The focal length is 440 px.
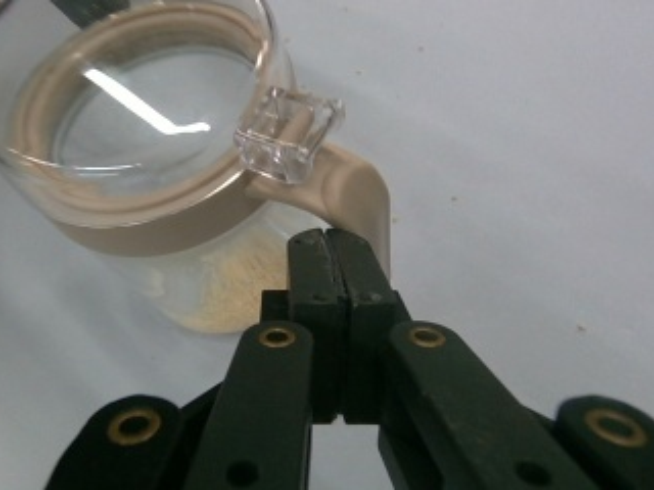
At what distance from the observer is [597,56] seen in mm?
219

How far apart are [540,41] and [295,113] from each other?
7.60 inches

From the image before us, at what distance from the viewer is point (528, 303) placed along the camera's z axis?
0.550 feet

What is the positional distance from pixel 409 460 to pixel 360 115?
0.581 feet

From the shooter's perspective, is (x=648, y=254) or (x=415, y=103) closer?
(x=648, y=254)

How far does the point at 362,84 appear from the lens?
227mm

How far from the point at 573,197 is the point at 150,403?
18.1 centimetres

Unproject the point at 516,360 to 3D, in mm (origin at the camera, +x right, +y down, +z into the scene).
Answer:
(65, 40, 159)

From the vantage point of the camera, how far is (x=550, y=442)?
5.3cm

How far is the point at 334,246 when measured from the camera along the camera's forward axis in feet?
0.320

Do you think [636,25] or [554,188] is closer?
[554,188]

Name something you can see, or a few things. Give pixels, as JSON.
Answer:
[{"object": "glass jar", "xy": [154, 154]}, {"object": "clear clasp", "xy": [289, 131]}]

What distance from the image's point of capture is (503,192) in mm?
190

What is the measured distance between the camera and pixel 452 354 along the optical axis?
6.9 cm

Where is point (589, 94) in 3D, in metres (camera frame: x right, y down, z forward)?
(0.117, -0.067, 0.209)

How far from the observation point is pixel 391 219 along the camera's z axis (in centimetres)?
19.0

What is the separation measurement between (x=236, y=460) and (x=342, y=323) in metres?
0.035
